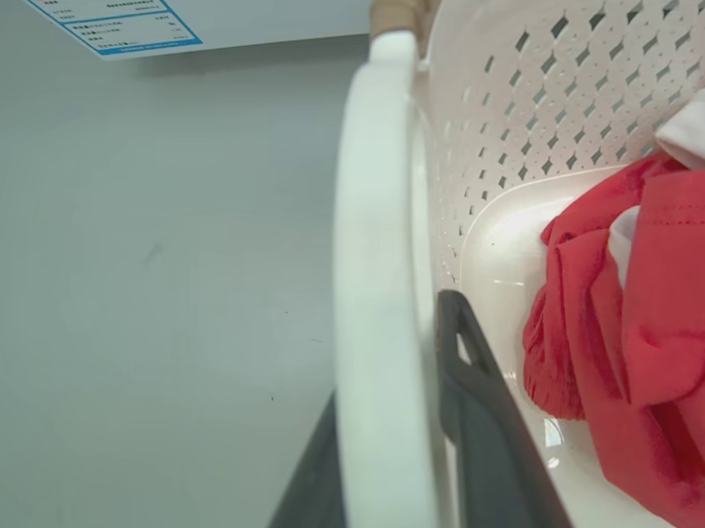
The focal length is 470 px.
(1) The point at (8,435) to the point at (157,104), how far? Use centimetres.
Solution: ~18.5 centimetres
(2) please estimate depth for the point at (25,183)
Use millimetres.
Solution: 262 millimetres.
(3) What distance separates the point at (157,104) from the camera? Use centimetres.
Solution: 26.1 centimetres or so.
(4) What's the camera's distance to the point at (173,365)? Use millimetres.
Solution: The point at (173,365) sits about 246 millimetres away.
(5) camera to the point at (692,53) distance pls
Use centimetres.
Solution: The depth is 14.1 centimetres.
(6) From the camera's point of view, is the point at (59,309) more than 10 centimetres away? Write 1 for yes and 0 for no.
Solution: 1
